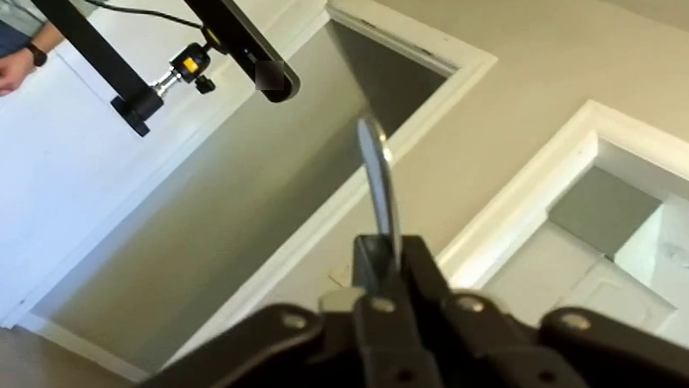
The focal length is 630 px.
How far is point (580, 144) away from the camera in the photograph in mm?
2027

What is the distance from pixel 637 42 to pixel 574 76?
0.688 ft

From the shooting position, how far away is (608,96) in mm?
2075

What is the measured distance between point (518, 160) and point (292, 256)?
2.617 feet

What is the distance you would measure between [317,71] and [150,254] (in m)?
1.18

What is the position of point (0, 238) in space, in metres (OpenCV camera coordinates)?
(-1.367, 0.176, 2.387)

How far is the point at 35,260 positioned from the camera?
255.3cm

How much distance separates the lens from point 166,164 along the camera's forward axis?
106.67 inches

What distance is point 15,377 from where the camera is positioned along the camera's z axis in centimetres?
234.9

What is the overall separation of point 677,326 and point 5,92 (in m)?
2.55

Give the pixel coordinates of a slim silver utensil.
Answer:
(381, 179)

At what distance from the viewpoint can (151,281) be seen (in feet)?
10.20

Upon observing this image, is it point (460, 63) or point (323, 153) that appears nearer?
point (460, 63)

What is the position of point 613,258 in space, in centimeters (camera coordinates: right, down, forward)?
(110.0, 26.9, 277.6)

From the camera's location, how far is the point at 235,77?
8.784 ft

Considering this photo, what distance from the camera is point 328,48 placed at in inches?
115.03

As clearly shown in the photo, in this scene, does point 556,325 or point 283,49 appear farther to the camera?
point 283,49
